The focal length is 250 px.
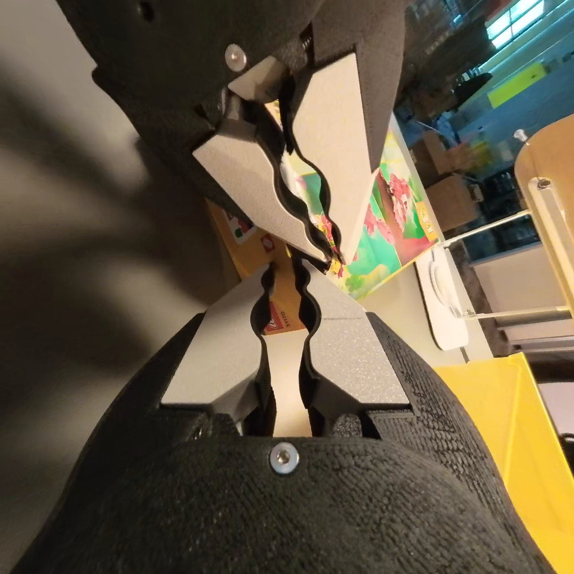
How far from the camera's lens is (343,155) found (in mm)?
95

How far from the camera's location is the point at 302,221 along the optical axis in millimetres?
120

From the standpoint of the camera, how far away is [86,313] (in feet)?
0.40

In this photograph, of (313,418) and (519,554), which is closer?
(519,554)

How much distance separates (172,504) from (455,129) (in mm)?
6073

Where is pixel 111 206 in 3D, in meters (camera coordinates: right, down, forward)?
(-0.103, -0.047, 0.143)

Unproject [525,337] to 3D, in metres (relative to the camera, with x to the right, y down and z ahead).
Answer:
(3.214, 0.679, 3.325)

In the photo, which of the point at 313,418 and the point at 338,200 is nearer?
the point at 338,200

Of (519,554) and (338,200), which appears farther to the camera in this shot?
(338,200)

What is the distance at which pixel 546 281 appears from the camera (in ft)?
9.89

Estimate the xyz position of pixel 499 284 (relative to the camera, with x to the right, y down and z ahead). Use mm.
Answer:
(2849, -37, 3314)

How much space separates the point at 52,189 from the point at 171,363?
126 millimetres

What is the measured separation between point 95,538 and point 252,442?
28 millimetres

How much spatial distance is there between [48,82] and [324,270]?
7.52 inches

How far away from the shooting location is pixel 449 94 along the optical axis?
3506 mm

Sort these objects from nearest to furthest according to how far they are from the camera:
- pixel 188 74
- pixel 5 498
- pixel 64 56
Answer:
pixel 188 74, pixel 5 498, pixel 64 56

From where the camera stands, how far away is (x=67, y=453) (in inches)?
4.19

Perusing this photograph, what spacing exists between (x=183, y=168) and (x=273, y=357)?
13.7 cm

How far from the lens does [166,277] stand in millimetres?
153

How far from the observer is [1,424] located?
97 millimetres

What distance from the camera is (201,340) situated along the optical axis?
83 millimetres

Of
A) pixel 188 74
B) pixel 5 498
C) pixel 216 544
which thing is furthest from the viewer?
pixel 5 498

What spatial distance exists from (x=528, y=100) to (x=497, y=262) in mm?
2741
